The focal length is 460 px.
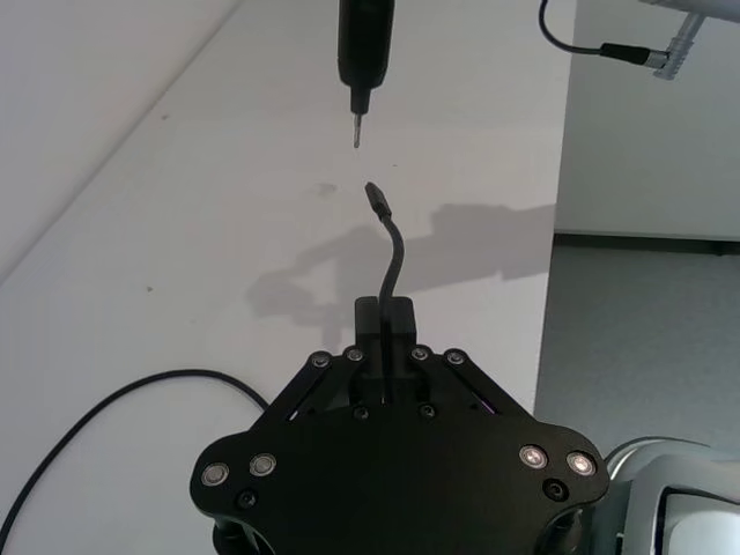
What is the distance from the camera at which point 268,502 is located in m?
0.092

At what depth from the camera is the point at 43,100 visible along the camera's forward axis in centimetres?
46.4

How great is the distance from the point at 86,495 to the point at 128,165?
0.359 m

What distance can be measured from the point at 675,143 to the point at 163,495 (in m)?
1.173

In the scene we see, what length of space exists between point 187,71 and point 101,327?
1.287 ft

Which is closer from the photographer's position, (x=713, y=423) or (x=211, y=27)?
(x=211, y=27)

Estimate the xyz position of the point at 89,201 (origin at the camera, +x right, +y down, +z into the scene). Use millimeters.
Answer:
(-311, -90, 499)

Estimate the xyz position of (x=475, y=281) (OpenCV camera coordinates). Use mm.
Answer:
(79, -1, 343)

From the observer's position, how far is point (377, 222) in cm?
39.5

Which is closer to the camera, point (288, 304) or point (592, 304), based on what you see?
point (288, 304)

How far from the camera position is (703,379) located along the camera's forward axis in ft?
3.463

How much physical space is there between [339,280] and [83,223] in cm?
30.6

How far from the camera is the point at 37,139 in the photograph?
46.6cm

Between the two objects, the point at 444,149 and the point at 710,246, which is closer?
the point at 444,149

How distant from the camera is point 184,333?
37.3cm

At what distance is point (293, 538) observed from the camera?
85 mm

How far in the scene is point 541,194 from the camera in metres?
0.378

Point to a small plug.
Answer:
(376, 194)
